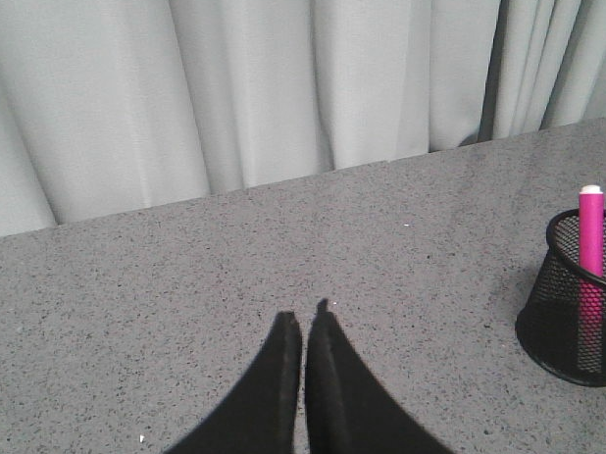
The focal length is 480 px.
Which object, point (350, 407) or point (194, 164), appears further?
point (194, 164)

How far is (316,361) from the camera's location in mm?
91

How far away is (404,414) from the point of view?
0.074 meters

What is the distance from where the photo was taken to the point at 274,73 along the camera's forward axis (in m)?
0.481

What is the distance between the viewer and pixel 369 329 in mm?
388

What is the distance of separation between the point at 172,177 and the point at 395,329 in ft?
0.899

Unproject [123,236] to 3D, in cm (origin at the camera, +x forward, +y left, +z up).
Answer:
(47.6, 17.6, -0.9)

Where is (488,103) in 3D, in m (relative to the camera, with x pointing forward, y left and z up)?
(0.648, -0.250, 0.167)

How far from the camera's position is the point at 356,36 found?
49.2cm

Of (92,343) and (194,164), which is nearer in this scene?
(92,343)

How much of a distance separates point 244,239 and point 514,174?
33.0cm

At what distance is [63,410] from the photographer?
1.098 feet

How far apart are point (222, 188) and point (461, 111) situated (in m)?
0.333

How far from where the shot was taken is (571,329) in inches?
13.17

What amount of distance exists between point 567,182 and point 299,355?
559mm

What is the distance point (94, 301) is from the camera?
41.1cm

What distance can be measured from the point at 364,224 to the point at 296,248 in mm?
79

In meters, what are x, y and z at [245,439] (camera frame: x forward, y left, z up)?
(0.065, 0.008, -0.028)

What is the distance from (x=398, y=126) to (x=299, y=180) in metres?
0.134

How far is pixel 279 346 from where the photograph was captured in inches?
3.66

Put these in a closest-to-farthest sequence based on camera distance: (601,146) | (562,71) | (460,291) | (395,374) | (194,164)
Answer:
(395,374) → (460,291) → (194,164) → (601,146) → (562,71)

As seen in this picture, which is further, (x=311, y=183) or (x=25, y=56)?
(x=311, y=183)

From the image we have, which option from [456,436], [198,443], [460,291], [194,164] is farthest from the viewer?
[194,164]
